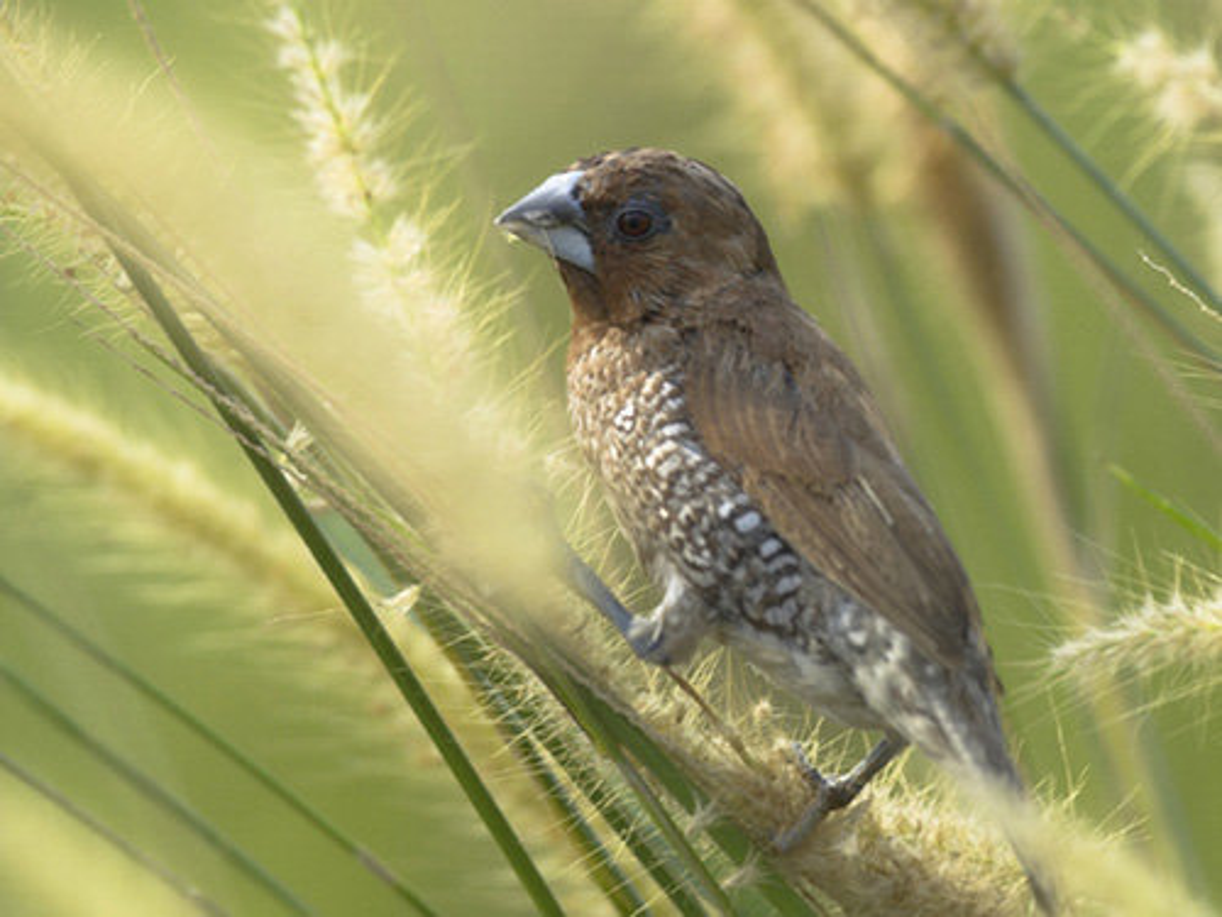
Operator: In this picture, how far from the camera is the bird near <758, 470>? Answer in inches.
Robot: Maybe 12.1 in.
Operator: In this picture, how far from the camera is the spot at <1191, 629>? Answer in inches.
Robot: Maybe 10.1 in.
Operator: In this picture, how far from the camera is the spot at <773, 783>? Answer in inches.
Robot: Maybe 10.4 in.
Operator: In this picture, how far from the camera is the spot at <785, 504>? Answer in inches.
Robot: Maybe 12.0 in.
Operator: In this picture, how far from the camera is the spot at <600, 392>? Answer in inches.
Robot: Maybe 12.8 in.
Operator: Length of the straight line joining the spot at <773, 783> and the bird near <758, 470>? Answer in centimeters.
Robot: Looks like 5.3 cm.
